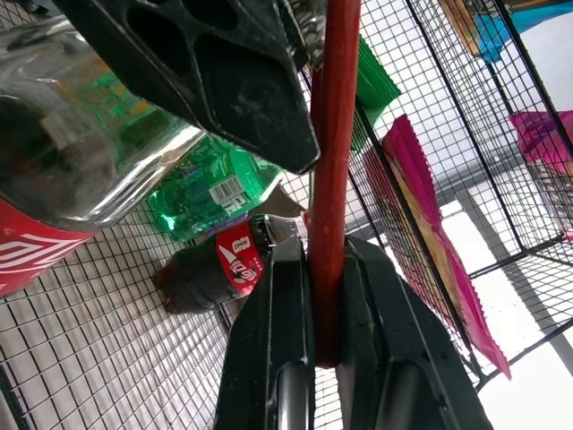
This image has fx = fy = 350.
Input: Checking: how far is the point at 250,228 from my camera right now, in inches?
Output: 11.3 in.
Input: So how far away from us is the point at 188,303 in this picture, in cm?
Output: 28.8 cm.
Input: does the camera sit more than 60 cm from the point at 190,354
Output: No.
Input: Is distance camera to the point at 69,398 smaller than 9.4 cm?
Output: No.
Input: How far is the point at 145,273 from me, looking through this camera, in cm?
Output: 29.3 cm.
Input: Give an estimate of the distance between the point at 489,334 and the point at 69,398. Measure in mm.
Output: 227 mm.
